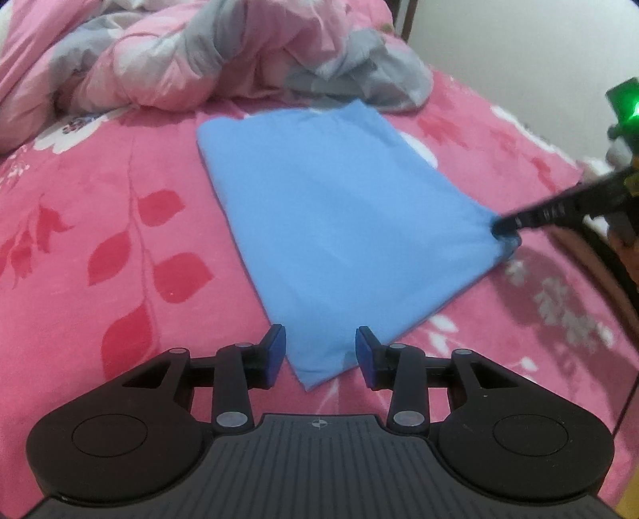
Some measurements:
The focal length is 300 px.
What's the spatial distance between the light blue folded garment at <332, 215> and the bed cover at <99, 239>?
Answer:
about 21.3 centimeters
What's the depth to the light blue folded garment at <332, 215>?
Answer:
about 24.6 centimeters
What's the extra depth of the point at <231, 151> beyond the bed cover at <99, 239>?
Answer:
about 5.6 centimeters
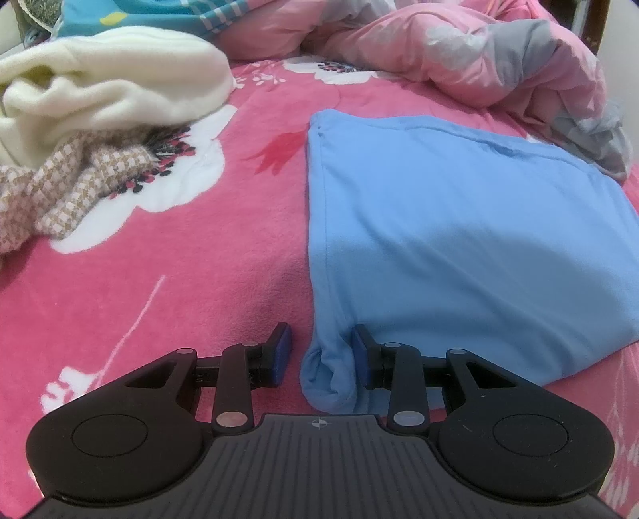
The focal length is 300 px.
What's the spatial distance between the point at <127, 199> and the pink flowered blanket at <179, 288>?
Answer:
about 11.6 centimeters
What's the depth to the pink flowered blanket at <179, 288>?
Answer:
about 16.7 centimeters
What's the extra depth of the point at <338, 75> beyond the point at <184, 137>?
Answer:
about 14.4 centimeters
